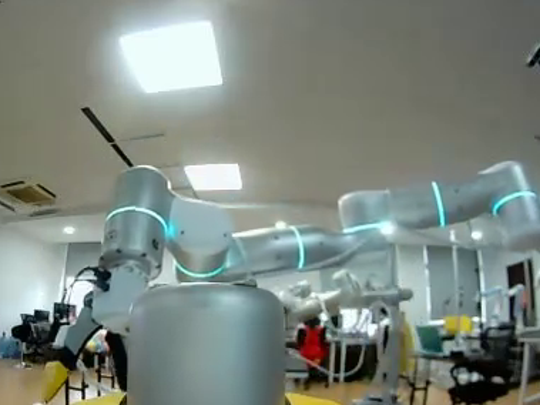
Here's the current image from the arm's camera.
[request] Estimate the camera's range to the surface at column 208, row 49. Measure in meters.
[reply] Around 1.75m.
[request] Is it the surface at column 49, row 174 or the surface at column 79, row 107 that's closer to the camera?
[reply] The surface at column 79, row 107.
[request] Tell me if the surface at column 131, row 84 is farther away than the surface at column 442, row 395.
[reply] No.
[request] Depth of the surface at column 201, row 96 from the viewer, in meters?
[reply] Around 2.26m.
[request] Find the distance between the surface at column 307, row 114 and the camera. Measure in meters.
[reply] Around 2.56m.
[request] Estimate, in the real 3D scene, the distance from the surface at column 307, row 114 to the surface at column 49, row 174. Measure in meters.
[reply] Around 2.95m.
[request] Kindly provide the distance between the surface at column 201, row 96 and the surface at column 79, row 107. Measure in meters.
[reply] Around 1.03m.
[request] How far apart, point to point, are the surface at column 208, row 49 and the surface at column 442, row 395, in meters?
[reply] Around 3.99m.
